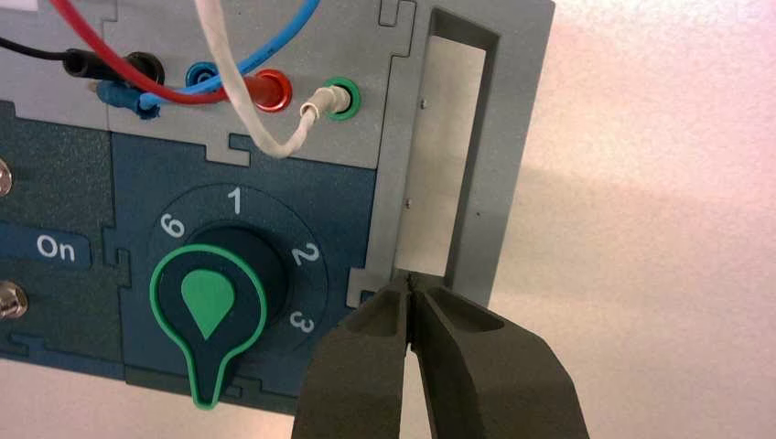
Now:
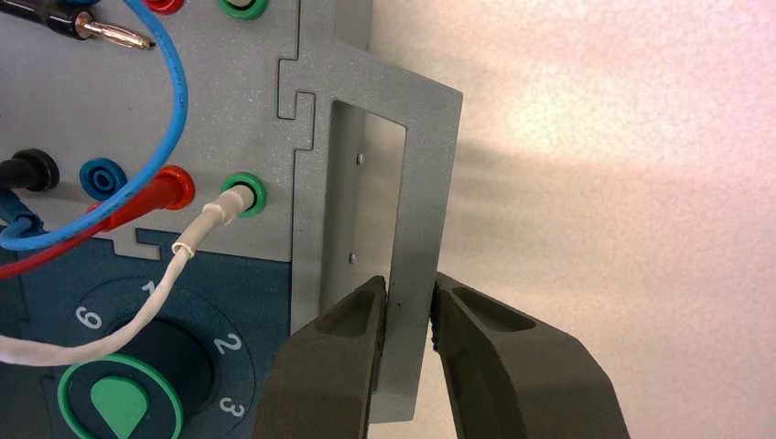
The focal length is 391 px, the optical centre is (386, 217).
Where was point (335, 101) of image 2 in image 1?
[434, 10]
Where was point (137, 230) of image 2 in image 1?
[231, 136]
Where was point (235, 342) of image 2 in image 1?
[313, 253]
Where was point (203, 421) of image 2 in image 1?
[272, 335]
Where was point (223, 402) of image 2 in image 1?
[294, 317]
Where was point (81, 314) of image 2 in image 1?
[166, 221]
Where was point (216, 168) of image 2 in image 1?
[314, 73]
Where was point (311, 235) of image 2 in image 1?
[400, 138]
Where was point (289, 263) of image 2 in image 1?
[375, 171]
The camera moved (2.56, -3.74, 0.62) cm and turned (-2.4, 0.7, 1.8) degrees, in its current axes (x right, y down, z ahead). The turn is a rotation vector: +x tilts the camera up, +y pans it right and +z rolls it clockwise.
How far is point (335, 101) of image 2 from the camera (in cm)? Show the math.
In image 1: (434, 10)
Lens distortion: small
Without the rotation = (434, 10) rotated by (2.4, -0.7, -1.8) degrees = (423, -13)
Shift in y = -13 - 101 = -114 px
Pixels from centre = -13 - 217 = -230 px
Depth = (focal length * move down - pixels from centre * move ahead) / shift = (391 * (-3.74) - (-230) * 0.62) / (-114) = (-1462.34 - (-142.6)) / (-114) = -1319.74 / (-114) = 11.6 cm
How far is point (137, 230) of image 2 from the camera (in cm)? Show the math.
In image 1: (231, 136)
Lens distortion: small
Without the rotation = (231, 136) rotated by (2.4, -0.7, -1.8) degrees = (221, 123)
Shift in y = 123 - 230 = -107 px
Pixels from centre = 123 - 217 = -94 px
Depth = (focal length * move down - pixels from centre * move ahead) / shift = (391 * (-3.74) - (-94) * 0.62) / (-107) = (-1462.34 - (-58.28)) / (-107) = -1404.06 / (-107) = 13.1 cm
